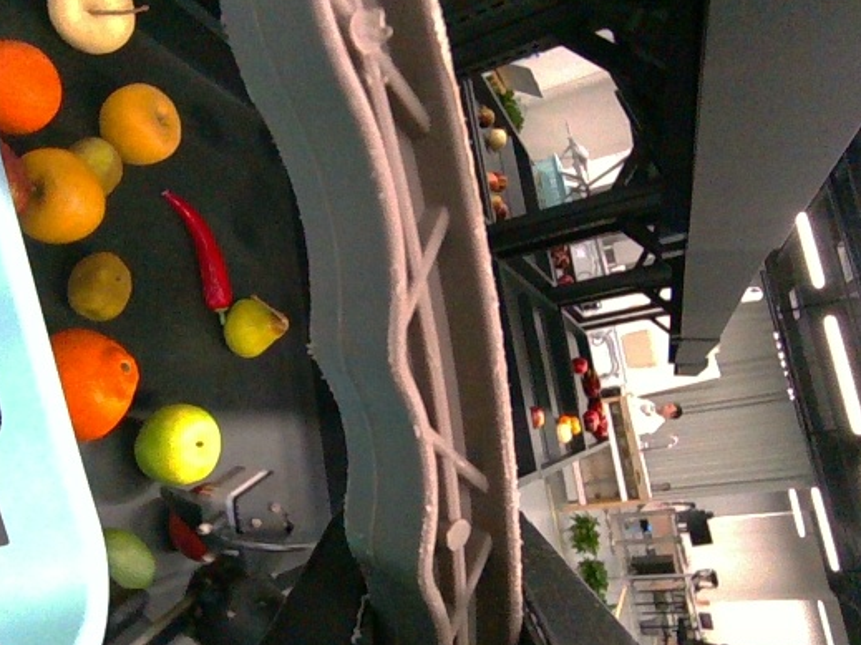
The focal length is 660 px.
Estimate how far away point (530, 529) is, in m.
0.08
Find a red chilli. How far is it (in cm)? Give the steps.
Position in the image: (218, 294)
Edges: (181, 198), (226, 309)
Size in the image = sqrt((226 - 181)^2 + (309 - 198)^2) = 120 px
Actual size: about 13.8 cm
Depth = focal length * actual size / size in the image = 660 * 13.8 / 120 = 75.9 cm
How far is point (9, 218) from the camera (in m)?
0.21
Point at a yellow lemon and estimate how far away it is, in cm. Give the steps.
Position in the image: (100, 279)
Edges: (100, 252), (100, 320)
Size in the image = 320 - 252 = 68 px
Actual size: about 6.3 cm
Depth = focal length * actual size / size in the image = 660 * 6.3 / 68 = 61.1 cm
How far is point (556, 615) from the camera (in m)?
0.07
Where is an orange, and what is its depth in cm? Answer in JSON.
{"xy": [19, 75], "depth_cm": 53.9}
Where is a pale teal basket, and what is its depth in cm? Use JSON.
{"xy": [22, 592], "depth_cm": 23.2}
